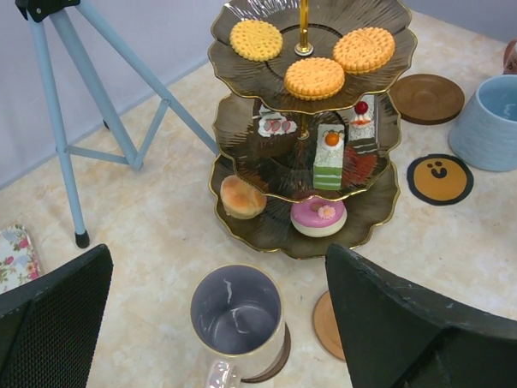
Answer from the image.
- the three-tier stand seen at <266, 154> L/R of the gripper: Right.
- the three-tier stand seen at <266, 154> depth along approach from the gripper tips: 22.8 cm.
